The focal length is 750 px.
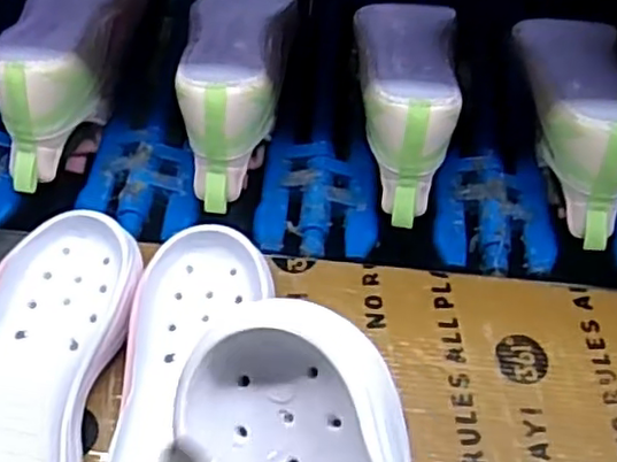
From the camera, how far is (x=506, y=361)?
47.8cm

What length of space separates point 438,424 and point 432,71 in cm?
25.7

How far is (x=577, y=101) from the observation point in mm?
537

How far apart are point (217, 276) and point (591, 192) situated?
271 mm

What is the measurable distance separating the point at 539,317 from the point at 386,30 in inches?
10.37

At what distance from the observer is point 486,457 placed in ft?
1.453

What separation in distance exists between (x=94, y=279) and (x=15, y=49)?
188 millimetres

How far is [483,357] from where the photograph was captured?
1.570ft

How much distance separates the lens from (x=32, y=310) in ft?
1.498

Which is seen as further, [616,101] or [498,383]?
[616,101]

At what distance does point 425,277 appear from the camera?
50.9cm

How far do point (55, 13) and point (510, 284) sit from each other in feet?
1.339

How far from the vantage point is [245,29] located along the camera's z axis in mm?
600

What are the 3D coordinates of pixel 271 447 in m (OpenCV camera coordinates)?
(-0.014, 0.081, 0.278)

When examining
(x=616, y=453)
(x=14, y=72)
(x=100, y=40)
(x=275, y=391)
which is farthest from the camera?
(x=100, y=40)

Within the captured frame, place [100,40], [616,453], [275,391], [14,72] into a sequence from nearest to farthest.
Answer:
1. [275,391]
2. [616,453]
3. [14,72]
4. [100,40]

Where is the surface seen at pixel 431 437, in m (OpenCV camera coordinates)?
(0.074, 0.124, 0.450)

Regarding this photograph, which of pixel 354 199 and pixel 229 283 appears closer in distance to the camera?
pixel 229 283

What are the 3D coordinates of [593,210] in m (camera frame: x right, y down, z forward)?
(0.205, -0.014, 0.545)

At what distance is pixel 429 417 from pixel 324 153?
9.62 inches

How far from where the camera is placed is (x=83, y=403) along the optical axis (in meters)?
0.428

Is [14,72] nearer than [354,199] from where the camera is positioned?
Yes

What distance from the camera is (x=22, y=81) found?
520mm
